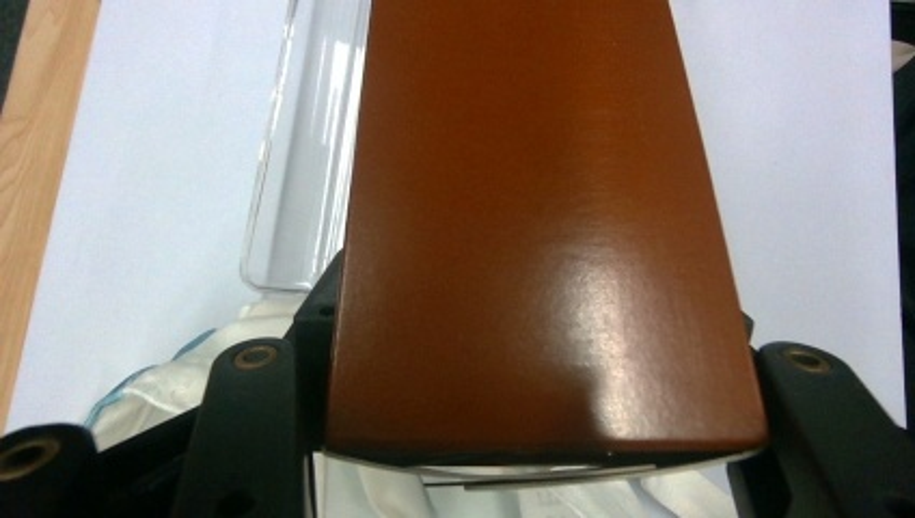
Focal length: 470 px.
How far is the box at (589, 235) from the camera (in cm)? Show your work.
Physical size ~ 6.1 cm
Edges: (348, 235), (721, 235)
Size in the image = 721 - 348 = 373 px
Depth = focal length * physical size / size in the image = 470 * 6.1 / 373 = 7.7 cm
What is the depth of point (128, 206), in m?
0.302
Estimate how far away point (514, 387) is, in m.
0.069
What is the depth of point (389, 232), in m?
0.077
